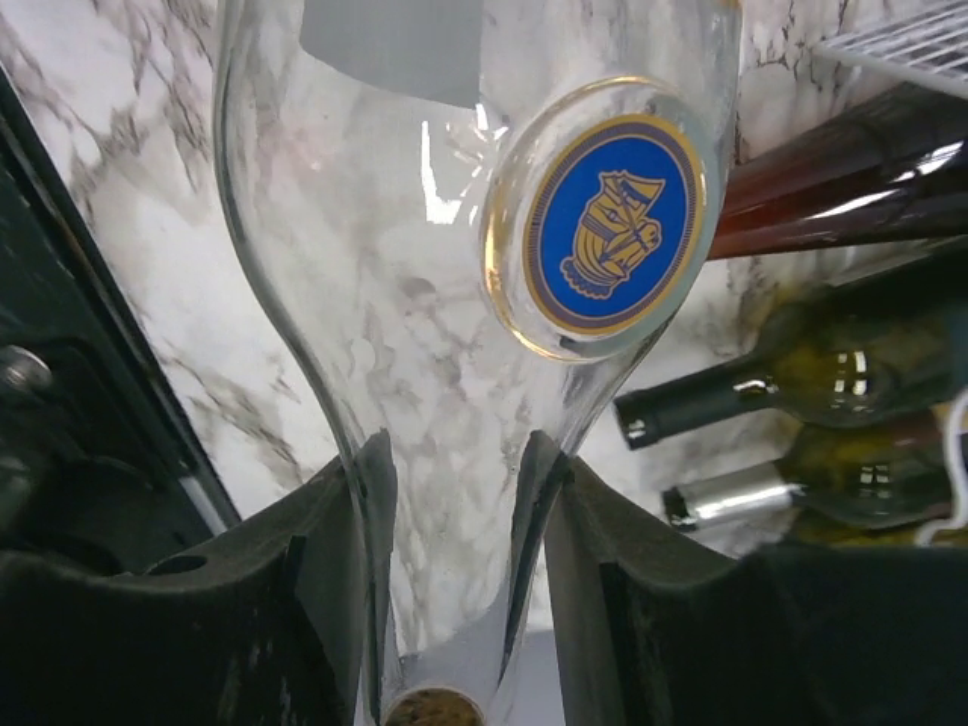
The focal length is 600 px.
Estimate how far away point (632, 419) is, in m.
0.297
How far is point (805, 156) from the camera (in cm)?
23.7
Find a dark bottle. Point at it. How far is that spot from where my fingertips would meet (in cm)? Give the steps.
Where the fingertips would meet: at (465, 445), depth ≈ 14.9 cm
Dark bottle: at (879, 174), depth ≈ 22.7 cm
Forward = object depth - fingertip depth = 22.7 - 14.9 = 7.8 cm
Right of the fingertips ≈ 15.7 cm
Down from the fingertips ≈ -9.4 cm
Straight-line distance = sqrt(forward^2 + right^2 + down^2) = sqrt(7.8^2 + 15.7^2 + (-9.4)^2) = 19.9 cm
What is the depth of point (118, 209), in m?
0.270
